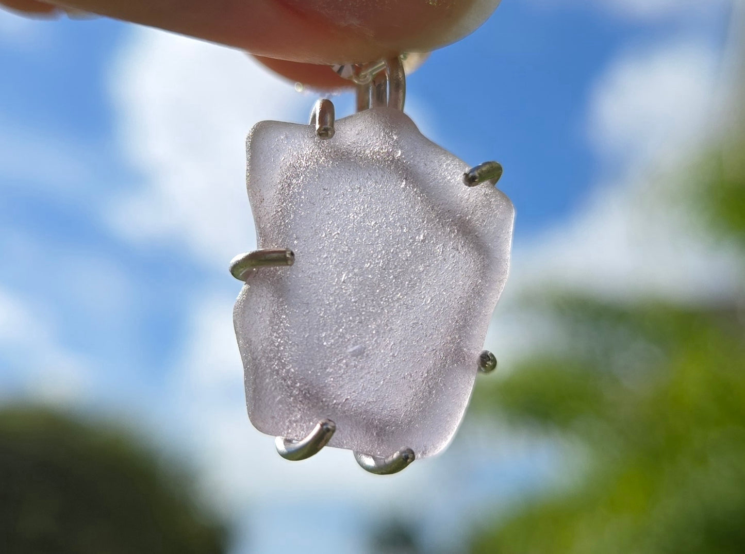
Query: Jaw opening for the sterling silver setting at (241, 266) in meters? Number only.
Result: 0.016
Query: Not the length, the width: how wide is the pendant at (367, 281) in meters? Number only.
Result: 0.016
Query: Depth to the silver prong at (386, 462), please. Report lengths in meters. Number only.
Result: 0.062
Query: length the pendant at (367, 281) please
Report lengths in meters. Number only.
Result: 0.023
Query: From the silver prong at (386, 462), how far is the pendant at (367, 281) in meters? Number only.
Result: 0.010
Query: Estimate depth: the pendant at (367, 281). Report lengths in meters. Number only.
Result: 0.062
Query: Length of the sterling silver setting at (241, 266) (longest side) in meters? Number only.
Result: 0.023
